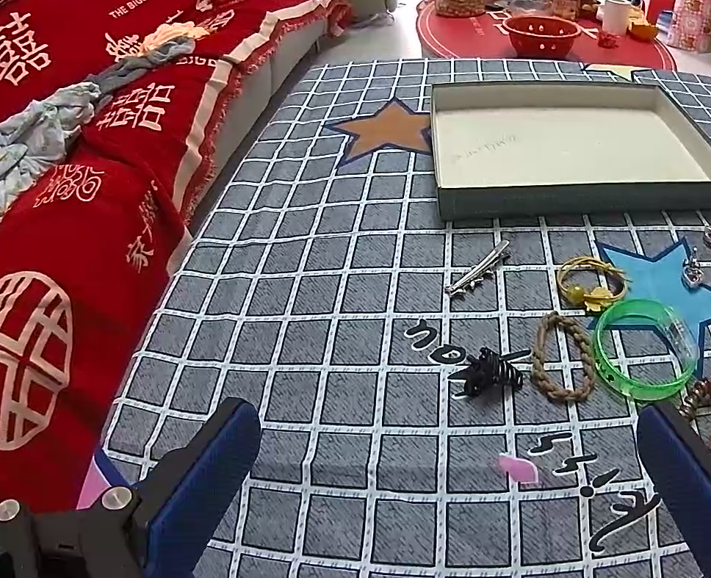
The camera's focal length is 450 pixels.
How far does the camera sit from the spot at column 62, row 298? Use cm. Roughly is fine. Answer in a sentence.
The depth of the spot at column 62, row 298 is 69 centimeters.
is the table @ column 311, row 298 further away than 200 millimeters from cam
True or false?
True.
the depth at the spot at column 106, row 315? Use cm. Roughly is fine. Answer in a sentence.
The spot at column 106, row 315 lies at roughly 78 centimeters from the camera.
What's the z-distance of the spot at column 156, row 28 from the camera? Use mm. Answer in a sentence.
Looking through the camera, the spot at column 156, row 28 is about 1510 millimeters away.
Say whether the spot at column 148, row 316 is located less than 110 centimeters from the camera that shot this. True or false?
True.
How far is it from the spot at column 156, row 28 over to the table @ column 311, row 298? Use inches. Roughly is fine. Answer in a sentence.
As the crow flies, the spot at column 156, row 28 to the table @ column 311, row 298 is 70 inches.
